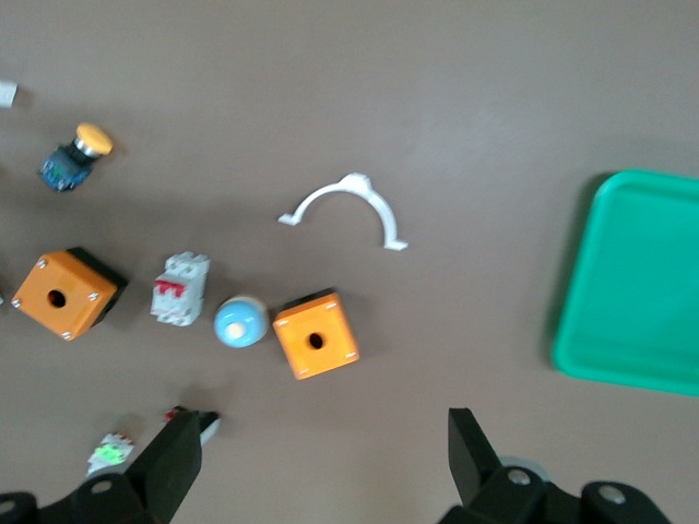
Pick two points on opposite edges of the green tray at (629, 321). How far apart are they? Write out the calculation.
Physical span ≈ 26.3 cm
Endpoints: (624, 383), (657, 174)
Span in the image = √((657 - 624)² + (383 - 174)²) = 212 px
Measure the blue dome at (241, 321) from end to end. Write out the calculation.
Physical span ≈ 6.4 cm
Endpoints: (216, 334), (264, 310)
Span in the image = √((264 - 216)² + (334 - 310)²) = 54 px
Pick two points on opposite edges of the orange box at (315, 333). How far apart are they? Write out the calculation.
Physical span ≈ 8.0 cm
Endpoints: (283, 346), (347, 322)
Span in the image = √((347 - 283)² + (346 - 322)²) = 68 px
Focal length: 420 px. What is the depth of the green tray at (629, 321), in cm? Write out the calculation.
Distance = focal length · physical span / span in the image = 420 · 26.3 / 212 = 52.1 cm
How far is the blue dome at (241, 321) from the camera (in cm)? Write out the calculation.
Distance = focal length · physical span / span in the image = 420 · 6.4 / 54 = 49.8 cm
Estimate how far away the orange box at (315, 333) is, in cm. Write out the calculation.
Distance = focal length · physical span / span in the image = 420 · 8.0 / 68 = 49.4 cm
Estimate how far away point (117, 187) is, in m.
0.512
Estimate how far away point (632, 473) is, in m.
0.598
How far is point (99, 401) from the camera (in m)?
0.574
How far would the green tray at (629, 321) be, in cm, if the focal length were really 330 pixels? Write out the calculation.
Distance = focal length · physical span / span in the image = 330 · 26.3 / 212 = 40.9 cm
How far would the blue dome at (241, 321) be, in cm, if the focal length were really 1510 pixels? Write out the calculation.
Distance = focal length · physical span / span in the image = 1510 · 6.4 / 54 = 179.0 cm
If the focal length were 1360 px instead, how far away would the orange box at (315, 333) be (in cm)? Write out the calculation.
Distance = focal length · physical span / span in the image = 1360 · 8.0 / 68 = 160.0 cm
